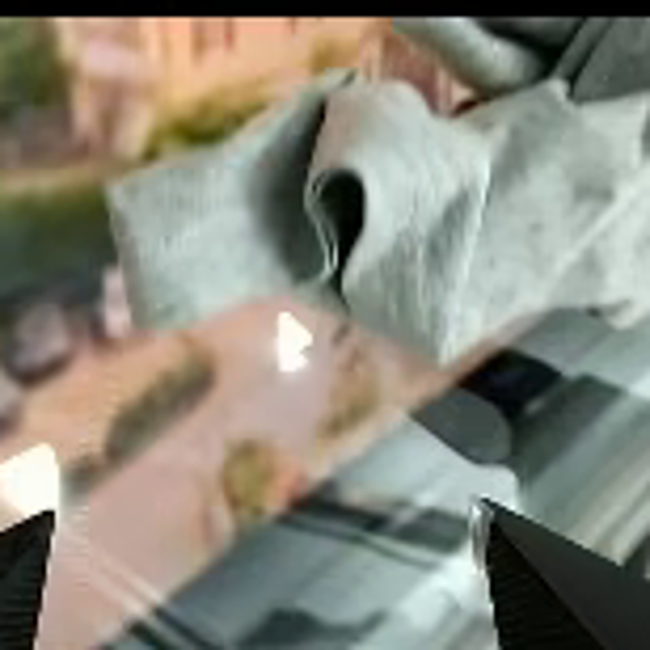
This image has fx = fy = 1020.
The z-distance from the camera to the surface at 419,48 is 279 millimeters.
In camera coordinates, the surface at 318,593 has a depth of 361 millimeters.
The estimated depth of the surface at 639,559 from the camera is 657 millimeters.
